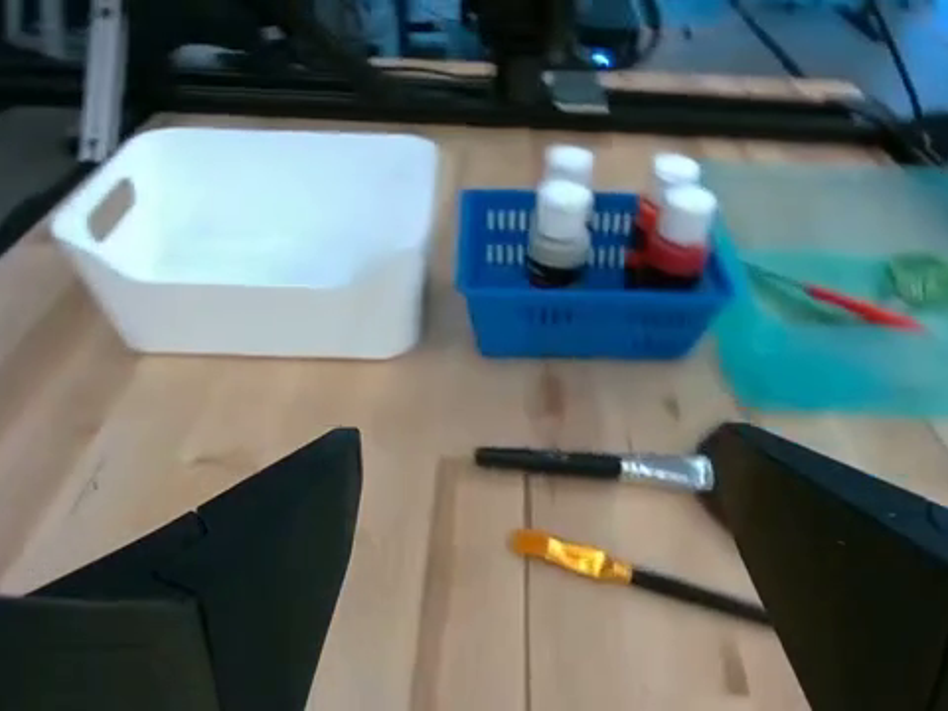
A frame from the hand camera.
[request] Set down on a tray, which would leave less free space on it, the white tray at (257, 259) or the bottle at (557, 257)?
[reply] the white tray
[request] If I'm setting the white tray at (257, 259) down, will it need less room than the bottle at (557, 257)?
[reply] no
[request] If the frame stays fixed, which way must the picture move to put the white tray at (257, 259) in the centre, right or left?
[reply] right
